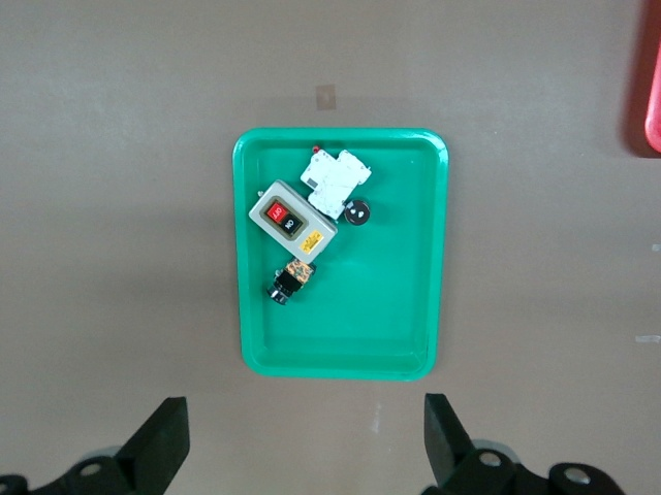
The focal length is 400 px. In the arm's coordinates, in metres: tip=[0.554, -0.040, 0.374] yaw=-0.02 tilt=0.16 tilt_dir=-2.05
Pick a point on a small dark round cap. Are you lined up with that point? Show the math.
Small dark round cap: pixel (356, 211)
Going straight down, the gripper lands at: (346, 232)
Offset right in the image: about 0.015 m
Offset up in the image: about 0.033 m
Image right, in the arm's axes = (cos(yaw), sin(yaw)) = (cos(-0.02), sin(-0.02)) = (1.000, -0.020)
Image up, in the arm's axes = (-sin(yaw), cos(yaw)) = (0.020, 1.000)
Move = offset right * image right + offset up * image up = 0.015 * (1.000, -0.020) + 0.033 * (0.020, 1.000) = (0.016, 0.033) m
New position = tip + move = (0.554, -0.040) + (0.016, 0.033) = (0.570, -0.007) m
Distance to move = sqrt(0.016^2 + 0.033^2) = 0.037 m
Lined up (within 0.02 m)? 0.037 >= 0.02, so no
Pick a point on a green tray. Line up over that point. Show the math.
Green tray: pixel (364, 320)
Going straight down, the gripper lands at: (346, 232)
Offset right in the image: about 0.024 m
Offset up in the image: about -0.126 m
Image right, in the arm's axes = (cos(yaw), sin(yaw)) = (cos(-0.02), sin(-0.02)) = (1.000, -0.020)
Image up, in the arm's axes = (-sin(yaw), cos(yaw)) = (0.020, 1.000)
Move = offset right * image right + offset up * image up = 0.024 * (1.000, -0.020) + (-0.126) * (0.020, 1.000) = (0.021, -0.126) m
New position = tip + move = (0.554, -0.040) + (0.021, -0.126) = (0.575, -0.166) m
Distance to move = sqrt(0.021^2 + (-0.126)^2) = 0.128 m
Lined up already (within 0.02 m)? 0.128 >= 0.02, so no
